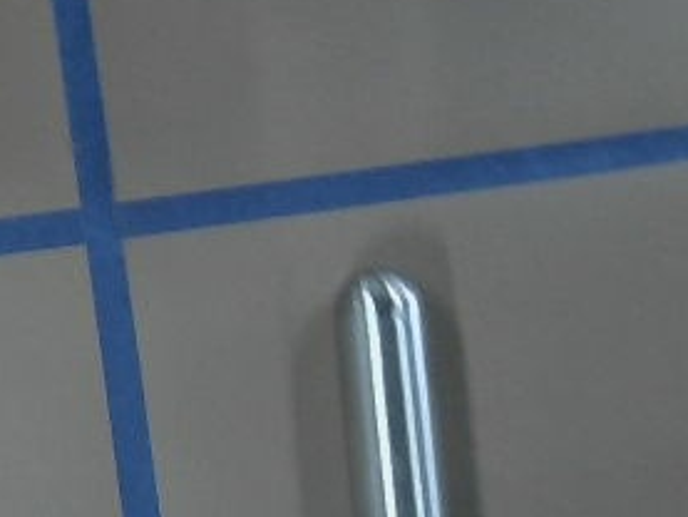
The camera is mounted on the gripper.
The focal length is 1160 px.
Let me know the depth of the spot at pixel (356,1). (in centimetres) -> Roughly 31.6 cm from the viewpoint.
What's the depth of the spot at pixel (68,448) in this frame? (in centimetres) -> The spot at pixel (68,448) sits about 30.2 cm away.
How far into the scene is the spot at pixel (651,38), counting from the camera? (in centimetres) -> Approximately 32.7 cm.
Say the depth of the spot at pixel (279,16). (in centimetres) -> That's 31.2 cm.
